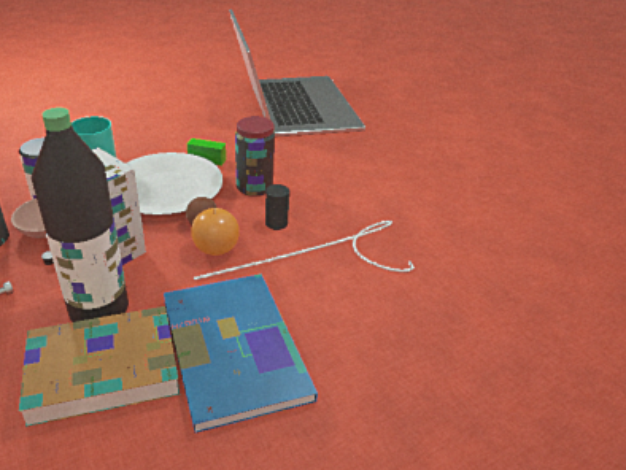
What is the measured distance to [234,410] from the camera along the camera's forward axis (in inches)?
24.63

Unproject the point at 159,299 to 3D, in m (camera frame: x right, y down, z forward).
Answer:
(-0.231, 0.097, 0.778)

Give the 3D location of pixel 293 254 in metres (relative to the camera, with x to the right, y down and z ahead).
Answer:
(-0.035, 0.033, 0.883)

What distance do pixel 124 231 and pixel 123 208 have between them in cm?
4.1

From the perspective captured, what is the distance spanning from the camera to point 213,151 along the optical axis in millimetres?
1080

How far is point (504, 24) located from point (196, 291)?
1739 millimetres

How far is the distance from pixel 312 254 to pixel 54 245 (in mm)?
412

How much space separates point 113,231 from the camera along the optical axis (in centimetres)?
67.0

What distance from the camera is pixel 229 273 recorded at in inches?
32.91

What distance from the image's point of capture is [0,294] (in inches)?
29.31

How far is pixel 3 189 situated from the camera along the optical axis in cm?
97.0

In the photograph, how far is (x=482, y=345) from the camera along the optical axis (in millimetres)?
768

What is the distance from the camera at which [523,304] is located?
2.759 feet

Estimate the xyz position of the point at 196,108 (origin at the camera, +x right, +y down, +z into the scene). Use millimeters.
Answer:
(-298, -322, 1313)

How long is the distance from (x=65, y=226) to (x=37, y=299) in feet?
0.698

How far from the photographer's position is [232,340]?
0.708 meters
